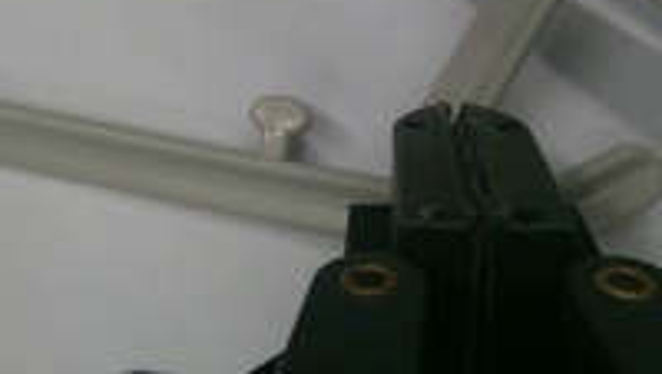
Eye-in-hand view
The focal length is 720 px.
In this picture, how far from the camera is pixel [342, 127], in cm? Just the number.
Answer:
13
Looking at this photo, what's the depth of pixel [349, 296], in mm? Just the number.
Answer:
68
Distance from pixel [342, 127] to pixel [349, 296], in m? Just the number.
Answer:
0.06
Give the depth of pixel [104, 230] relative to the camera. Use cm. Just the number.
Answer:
13
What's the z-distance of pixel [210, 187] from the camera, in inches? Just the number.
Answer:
4
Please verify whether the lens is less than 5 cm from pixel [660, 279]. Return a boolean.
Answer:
False
